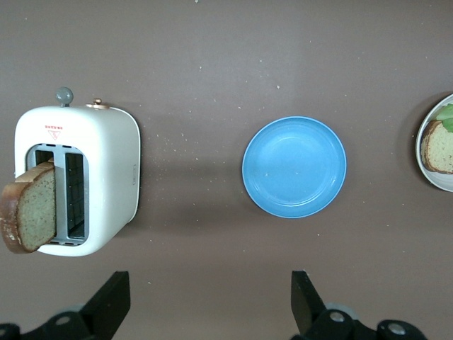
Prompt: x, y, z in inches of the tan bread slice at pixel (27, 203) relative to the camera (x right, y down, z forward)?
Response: (-9.8, 1.5, 13.2)

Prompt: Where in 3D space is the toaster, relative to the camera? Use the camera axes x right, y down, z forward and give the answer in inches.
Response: (-7.4, -1.8, 14.8)

